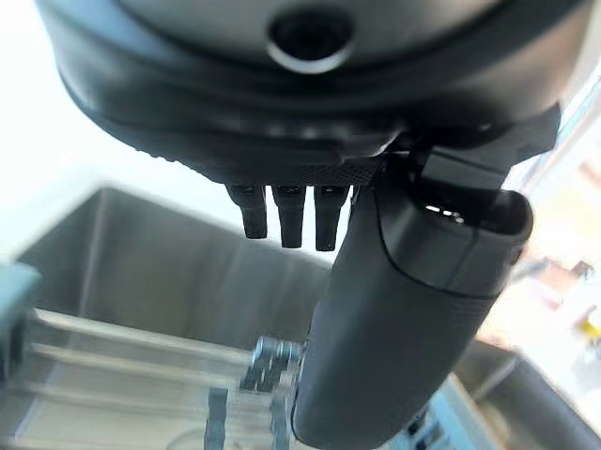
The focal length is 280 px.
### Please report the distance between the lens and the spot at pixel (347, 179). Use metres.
About 0.08 metres

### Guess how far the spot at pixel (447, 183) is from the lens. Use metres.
About 0.07 metres

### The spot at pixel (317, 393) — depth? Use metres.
About 0.10 metres

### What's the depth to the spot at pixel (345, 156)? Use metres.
About 0.06 metres

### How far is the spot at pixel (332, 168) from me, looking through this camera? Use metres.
About 0.08 metres

